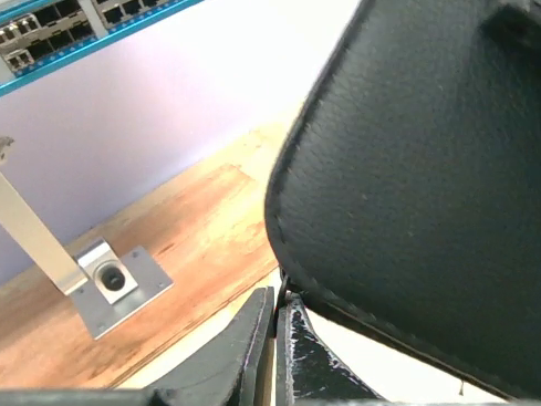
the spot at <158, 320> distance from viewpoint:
49.9 centimeters
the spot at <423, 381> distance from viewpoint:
37.4 centimeters
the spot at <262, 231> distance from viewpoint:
56.3 centimeters
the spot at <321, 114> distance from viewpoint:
11.1 centimeters
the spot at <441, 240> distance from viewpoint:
11.0 centimeters
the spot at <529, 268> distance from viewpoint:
10.9 centimeters
